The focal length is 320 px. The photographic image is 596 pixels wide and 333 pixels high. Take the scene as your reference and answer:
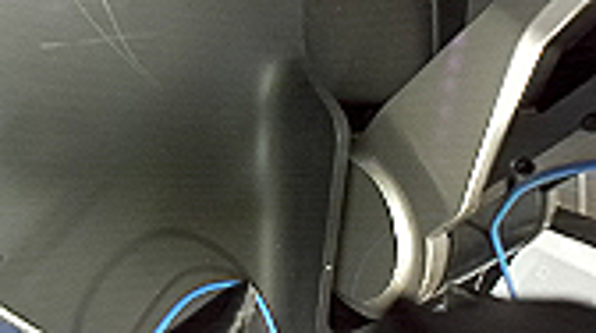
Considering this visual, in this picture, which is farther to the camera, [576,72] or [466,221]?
[466,221]

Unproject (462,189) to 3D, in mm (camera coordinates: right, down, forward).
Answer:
(83, 7, 155)

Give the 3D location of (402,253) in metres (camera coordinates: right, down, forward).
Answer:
(0.061, 0.043, 0.177)

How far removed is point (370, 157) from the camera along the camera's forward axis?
0.631 ft

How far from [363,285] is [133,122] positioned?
6.59 inches

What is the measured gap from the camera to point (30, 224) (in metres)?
0.15

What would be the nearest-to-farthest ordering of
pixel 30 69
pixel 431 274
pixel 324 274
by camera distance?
pixel 30 69
pixel 431 274
pixel 324 274

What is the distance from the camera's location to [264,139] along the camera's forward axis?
20.7 centimetres

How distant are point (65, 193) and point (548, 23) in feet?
0.77

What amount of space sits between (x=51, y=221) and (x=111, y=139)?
0.05m

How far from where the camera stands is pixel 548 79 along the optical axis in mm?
152

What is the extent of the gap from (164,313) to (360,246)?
127 mm

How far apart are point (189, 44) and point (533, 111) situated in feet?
0.58

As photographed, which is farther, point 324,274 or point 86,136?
point 324,274

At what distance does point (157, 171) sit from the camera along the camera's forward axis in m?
0.18

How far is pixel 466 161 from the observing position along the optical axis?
153 mm

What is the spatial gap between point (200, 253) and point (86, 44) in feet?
0.42

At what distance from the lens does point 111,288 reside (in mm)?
175

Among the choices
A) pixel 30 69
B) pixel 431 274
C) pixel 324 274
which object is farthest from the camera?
pixel 324 274

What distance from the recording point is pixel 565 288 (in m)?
0.70

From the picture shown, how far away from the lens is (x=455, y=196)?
157mm

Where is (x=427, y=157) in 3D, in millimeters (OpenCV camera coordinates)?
(70, -9, 167)

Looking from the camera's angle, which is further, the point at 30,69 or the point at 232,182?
the point at 232,182
